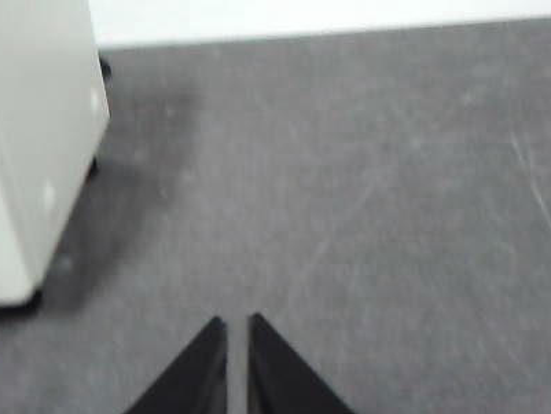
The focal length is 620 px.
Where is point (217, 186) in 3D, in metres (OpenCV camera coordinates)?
(-0.040, -0.014, 0.428)

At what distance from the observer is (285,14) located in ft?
2.27

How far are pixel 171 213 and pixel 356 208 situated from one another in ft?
0.39

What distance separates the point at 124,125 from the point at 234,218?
0.580ft

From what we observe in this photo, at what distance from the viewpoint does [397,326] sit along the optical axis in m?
0.31

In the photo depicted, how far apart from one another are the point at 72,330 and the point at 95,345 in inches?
0.72

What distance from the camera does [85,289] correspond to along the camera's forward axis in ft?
1.11

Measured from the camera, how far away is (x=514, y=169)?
0.44 meters

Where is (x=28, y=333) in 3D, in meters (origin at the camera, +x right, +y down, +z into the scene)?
(-0.125, 0.064, 0.310)

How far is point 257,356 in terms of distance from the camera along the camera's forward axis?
0.332 feet

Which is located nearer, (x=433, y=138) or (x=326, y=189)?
(x=326, y=189)

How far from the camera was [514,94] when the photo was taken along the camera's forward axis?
0.55 meters

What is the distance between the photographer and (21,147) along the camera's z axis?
0.28 metres

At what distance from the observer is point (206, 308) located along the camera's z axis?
0.32 m

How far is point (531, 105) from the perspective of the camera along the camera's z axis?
1.720 ft

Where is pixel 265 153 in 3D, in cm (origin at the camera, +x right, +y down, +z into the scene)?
(-0.7, -4.1, 46.6)

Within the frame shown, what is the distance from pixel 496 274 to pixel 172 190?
0.21m

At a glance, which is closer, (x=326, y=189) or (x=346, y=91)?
(x=326, y=189)

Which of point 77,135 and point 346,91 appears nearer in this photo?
point 77,135

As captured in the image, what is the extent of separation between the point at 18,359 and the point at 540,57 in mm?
544

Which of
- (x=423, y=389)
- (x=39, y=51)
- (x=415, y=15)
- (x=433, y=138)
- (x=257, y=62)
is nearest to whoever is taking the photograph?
(x=423, y=389)

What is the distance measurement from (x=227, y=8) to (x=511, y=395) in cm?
53.1

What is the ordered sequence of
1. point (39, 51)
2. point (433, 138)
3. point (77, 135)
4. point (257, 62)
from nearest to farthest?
1. point (39, 51)
2. point (77, 135)
3. point (433, 138)
4. point (257, 62)
